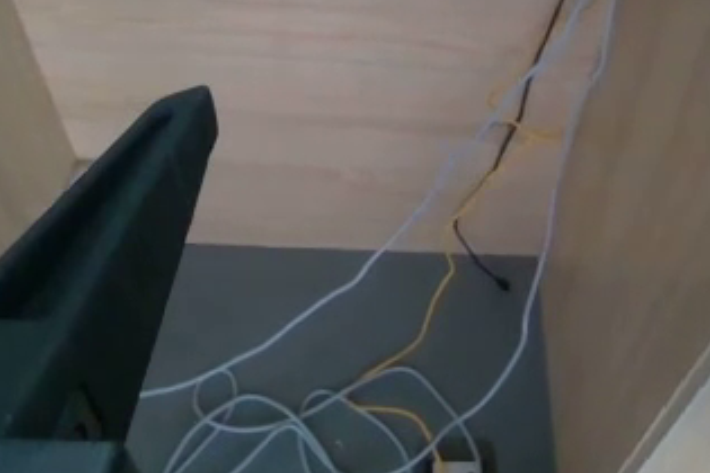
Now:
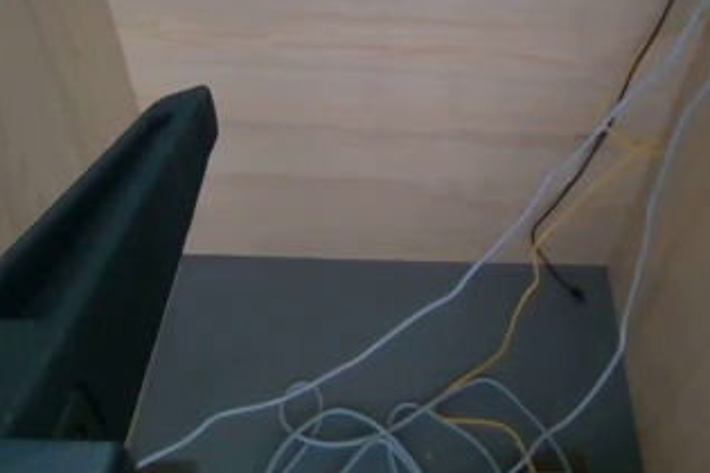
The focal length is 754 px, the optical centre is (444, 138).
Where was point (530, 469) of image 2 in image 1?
[436, 457]
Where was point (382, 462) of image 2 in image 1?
[290, 449]
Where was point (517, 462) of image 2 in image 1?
[422, 450]
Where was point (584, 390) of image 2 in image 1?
[501, 379]
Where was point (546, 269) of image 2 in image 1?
[469, 259]
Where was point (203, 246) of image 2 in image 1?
hidden
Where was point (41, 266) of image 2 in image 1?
on the gripper
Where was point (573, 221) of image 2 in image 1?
[495, 210]
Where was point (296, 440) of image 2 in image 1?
[206, 425]
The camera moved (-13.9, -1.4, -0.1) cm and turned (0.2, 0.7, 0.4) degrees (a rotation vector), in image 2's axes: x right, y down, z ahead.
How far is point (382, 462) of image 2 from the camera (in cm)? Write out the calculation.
In image 1: (290, 449)
Lens distortion: small
Without the rotation = (290, 449) rotated by (-0.2, -0.7, -0.4) degrees = (282, 454)
Shift in x = 282 - 382 = -100 px
Pixels from centre = 282 - 444 = -162 px
Depth = (focal length * move right - pixels from centre * move ahead) / shift = (754 * (-13.9) - (-162) * (-0.1)) / (-100) = (-10480.6 - 16.2) / (-100) = -10496.8 / (-100) = 105.0 cm
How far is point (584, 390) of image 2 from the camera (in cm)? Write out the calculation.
In image 1: (501, 379)
Lens distortion: small
Without the rotation = (501, 379) rotated by (-0.2, -0.7, -0.4) degrees = (493, 381)
Shift in x = 493 - 584 = -91 px
Pixels from centre = 493 - 444 = 49 px
Depth = (focal length * move right - pixels from centre * move ahead) / shift = (754 * (-13.9) - 49 * (-0.1)) / (-91) = (-10480.6 - (-4.9)) / (-91) = -10475.7 / (-91) = 115.1 cm
